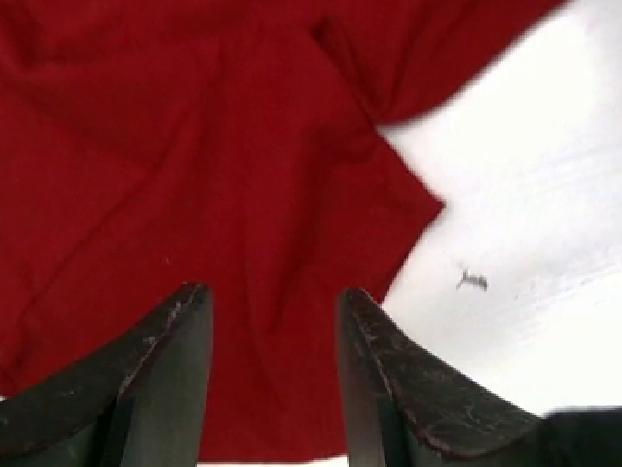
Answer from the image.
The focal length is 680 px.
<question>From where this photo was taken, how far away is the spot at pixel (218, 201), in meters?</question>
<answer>About 0.294m from the camera.</answer>
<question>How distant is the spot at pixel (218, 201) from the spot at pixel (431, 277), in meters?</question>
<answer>It's about 0.097m.</answer>
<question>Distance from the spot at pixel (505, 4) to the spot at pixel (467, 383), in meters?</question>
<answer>I'd say 0.230m.</answer>
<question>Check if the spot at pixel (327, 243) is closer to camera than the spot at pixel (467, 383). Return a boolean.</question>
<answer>False</answer>
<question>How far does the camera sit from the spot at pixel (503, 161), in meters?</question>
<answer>Roughly 0.286m.</answer>
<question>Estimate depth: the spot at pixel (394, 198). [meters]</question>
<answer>The depth is 0.288m.</answer>
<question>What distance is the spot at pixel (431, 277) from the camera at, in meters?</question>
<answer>I'd say 0.290m.</answer>
